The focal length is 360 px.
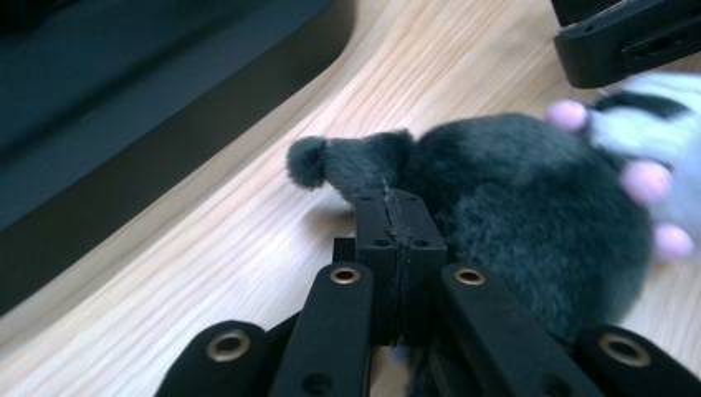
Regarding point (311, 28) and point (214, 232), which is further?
point (311, 28)

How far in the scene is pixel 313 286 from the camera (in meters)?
0.066

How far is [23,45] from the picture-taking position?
0.182 m

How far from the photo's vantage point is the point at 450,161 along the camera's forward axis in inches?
3.68

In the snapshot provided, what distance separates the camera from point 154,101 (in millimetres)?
161

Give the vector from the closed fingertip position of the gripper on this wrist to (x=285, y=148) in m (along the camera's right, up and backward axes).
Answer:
(-0.037, 0.029, -0.037)

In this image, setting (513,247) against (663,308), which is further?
(663,308)

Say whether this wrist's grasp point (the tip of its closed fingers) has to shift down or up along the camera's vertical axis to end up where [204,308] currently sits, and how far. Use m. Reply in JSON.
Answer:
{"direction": "down", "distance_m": 0.029}

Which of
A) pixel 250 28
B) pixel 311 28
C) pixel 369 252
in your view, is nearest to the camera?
pixel 369 252

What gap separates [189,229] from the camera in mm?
132

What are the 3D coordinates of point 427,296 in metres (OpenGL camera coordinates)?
(0.016, -0.021, -0.076)

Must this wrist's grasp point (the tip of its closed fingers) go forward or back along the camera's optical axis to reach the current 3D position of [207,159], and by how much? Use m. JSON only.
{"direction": "forward", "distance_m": 0.032}

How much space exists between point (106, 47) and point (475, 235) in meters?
0.200

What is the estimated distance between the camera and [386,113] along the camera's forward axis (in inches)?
6.30

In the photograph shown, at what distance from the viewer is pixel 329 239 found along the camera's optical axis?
0.130 metres

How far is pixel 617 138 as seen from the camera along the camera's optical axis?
0.110 metres

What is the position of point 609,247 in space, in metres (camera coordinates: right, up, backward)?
(0.060, -0.011, -0.083)

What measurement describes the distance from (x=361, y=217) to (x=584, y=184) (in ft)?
0.209

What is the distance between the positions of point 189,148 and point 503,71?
0.479 ft

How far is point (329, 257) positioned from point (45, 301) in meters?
0.096

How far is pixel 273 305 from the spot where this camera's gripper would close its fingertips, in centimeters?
4.5

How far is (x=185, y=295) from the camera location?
120 mm

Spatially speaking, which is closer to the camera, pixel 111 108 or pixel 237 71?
pixel 237 71

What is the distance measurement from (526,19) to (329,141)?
161mm

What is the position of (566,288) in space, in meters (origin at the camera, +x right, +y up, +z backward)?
(0.046, -0.019, -0.077)

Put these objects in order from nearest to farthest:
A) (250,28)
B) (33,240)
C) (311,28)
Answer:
(33,240), (311,28), (250,28)
